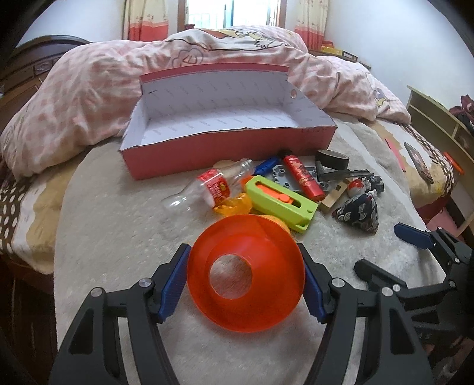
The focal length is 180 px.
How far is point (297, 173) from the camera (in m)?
0.191
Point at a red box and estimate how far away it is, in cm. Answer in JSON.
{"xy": [225, 142], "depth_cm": 19.3}
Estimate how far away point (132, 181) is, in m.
0.196
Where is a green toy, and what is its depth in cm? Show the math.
Pixel: (281, 204)
Opposite edges: (245, 186), (311, 220)
Span in pixels = √((311 - 245)² + (220 - 186)²) = 74 px
Actual span ≈ 6.7 cm
Depth = focal length × actual span / span in pixels = 180 × 6.7 / 74 = 16.3 cm
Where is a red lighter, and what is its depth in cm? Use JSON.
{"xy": [304, 176], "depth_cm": 18.6}
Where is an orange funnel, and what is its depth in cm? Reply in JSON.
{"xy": [246, 275], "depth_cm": 12.9}
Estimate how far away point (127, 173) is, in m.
0.207
